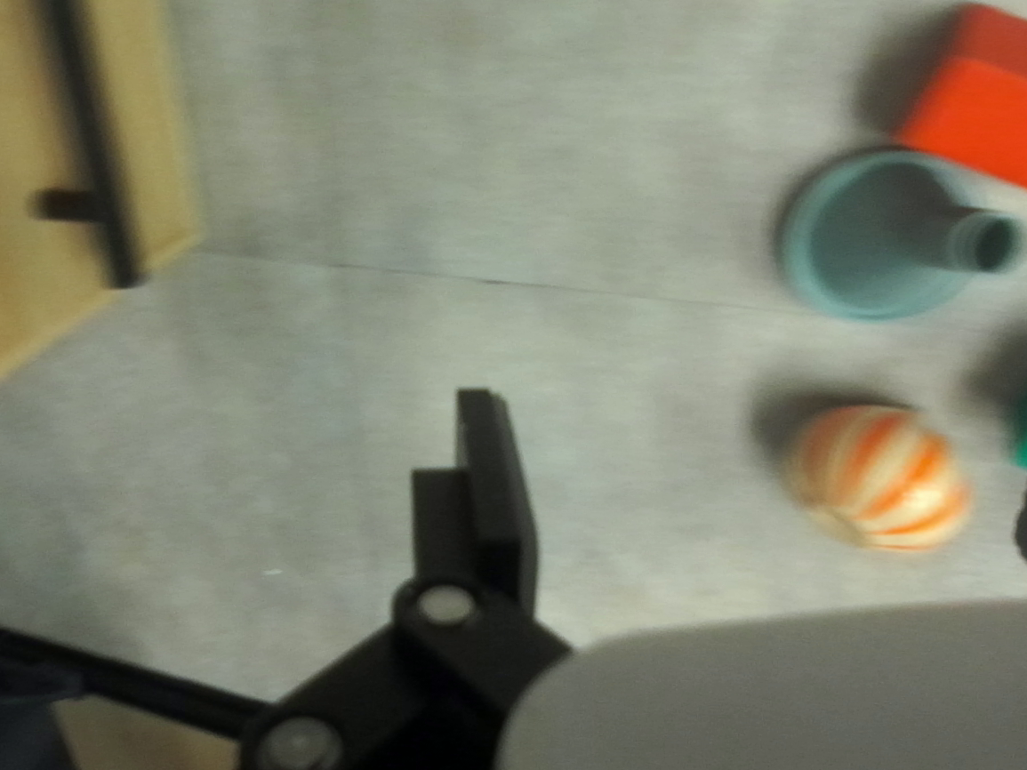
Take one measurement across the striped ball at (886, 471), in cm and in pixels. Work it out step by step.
Real size ≈ 4.4 cm
Edges: (839, 534), (923, 424)
Apparent size = √((923 − 839)² + (534 − 424)²) = 138 px
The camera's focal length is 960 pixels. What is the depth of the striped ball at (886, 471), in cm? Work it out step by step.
Distance from the camera = focal length × real size ÷ apparent size = 960 × 4.4 ÷ 138 = 30.6 cm
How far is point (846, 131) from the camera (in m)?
0.288
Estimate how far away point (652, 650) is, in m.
0.081
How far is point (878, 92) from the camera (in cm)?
28.0
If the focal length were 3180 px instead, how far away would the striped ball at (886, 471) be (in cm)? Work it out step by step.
Distance from the camera = focal length × real size ÷ apparent size = 3180 × 4.4 ÷ 138 = 101.4 cm
